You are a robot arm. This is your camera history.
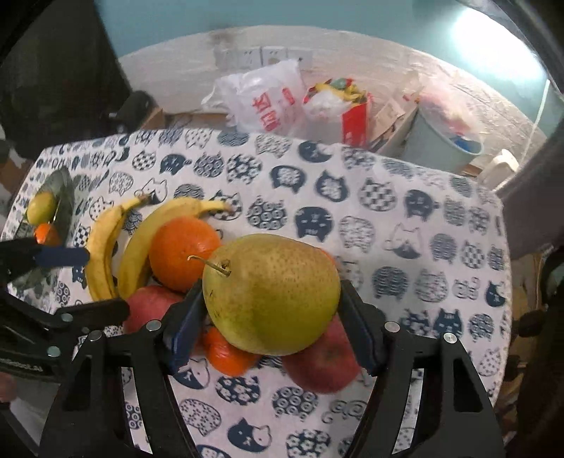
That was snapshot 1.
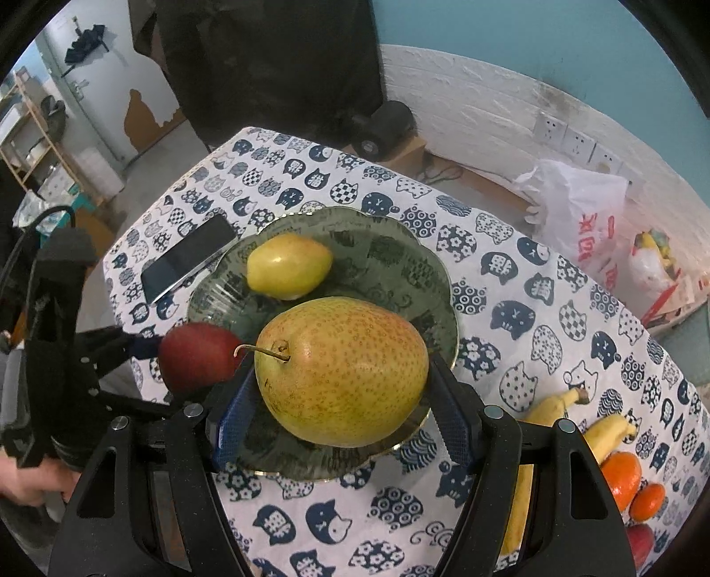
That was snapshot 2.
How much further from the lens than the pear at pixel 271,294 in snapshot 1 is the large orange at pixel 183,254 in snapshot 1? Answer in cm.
8.0 cm
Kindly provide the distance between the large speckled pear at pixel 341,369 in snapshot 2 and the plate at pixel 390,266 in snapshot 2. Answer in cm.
20.7 cm
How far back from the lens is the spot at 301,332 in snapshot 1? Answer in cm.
8.6 cm
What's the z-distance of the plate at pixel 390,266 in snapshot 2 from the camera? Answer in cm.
27.3 cm
